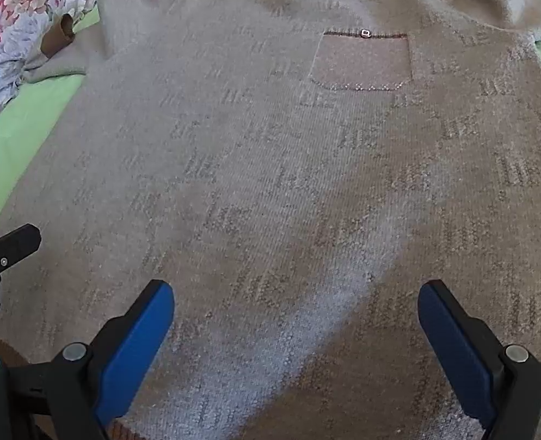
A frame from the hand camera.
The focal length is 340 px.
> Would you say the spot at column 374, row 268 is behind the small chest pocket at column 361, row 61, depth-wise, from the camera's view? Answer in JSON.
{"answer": false}
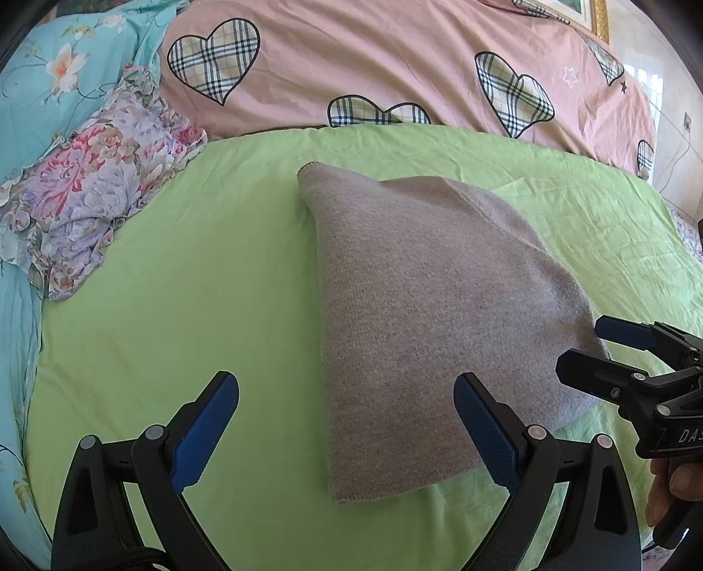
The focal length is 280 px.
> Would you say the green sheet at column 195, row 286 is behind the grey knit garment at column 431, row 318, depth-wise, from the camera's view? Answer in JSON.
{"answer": true}
